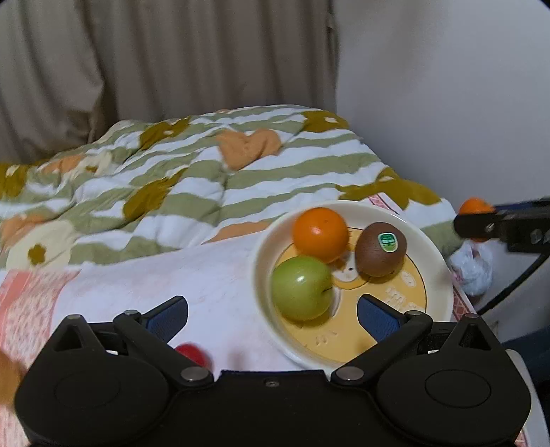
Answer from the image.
Q: Say the depth of the cream plate near x=437, y=271. Use cm.
A: 23.4 cm
Q: Say the depth of the green apple near x=302, y=287. Use cm.
A: 20.8 cm
Q: Say the depth of pixel x=155, y=416. Use cm.
A: 4.0 cm
Q: Say the depth of the brown kiwi near x=380, y=248. Use cm.
A: 23.8 cm
Q: Say the depth of pixel x=426, y=412. Use cm.
A: 3.9 cm
Q: Say the depth of pixel x=255, y=201. Use cm.
A: 66.2 cm
Q: How far back from the lens is pixel x=365, y=374? Use cm.
A: 5.9 cm
Q: Need to know how much deeper pixel x=158, y=57 is than pixel x=467, y=176. Use cm.
A: 37.3 cm
